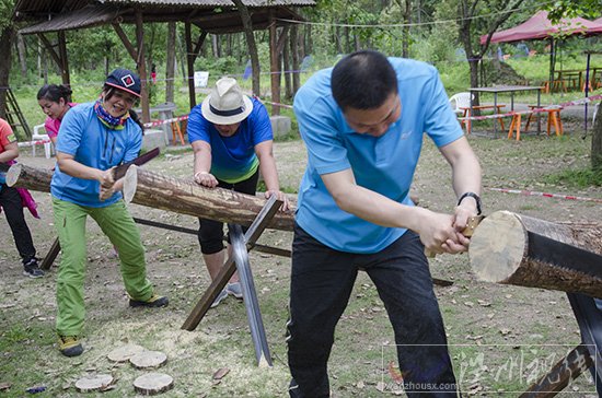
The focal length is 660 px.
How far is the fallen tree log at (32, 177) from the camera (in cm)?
540.2
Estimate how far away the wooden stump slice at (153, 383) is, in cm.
368.1
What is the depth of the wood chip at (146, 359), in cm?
402.7
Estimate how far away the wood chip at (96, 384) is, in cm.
376.4
